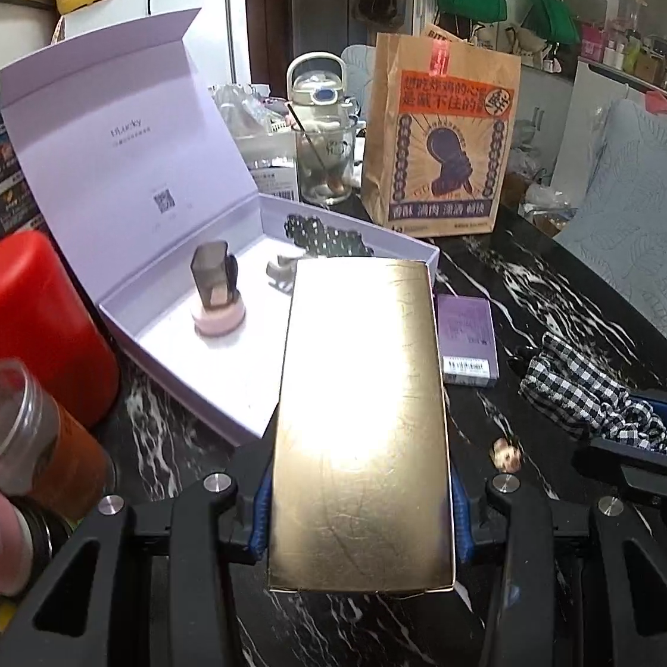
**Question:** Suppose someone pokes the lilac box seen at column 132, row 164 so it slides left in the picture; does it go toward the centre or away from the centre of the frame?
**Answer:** away from the centre

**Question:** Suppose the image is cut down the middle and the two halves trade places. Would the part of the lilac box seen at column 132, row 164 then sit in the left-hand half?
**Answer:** no

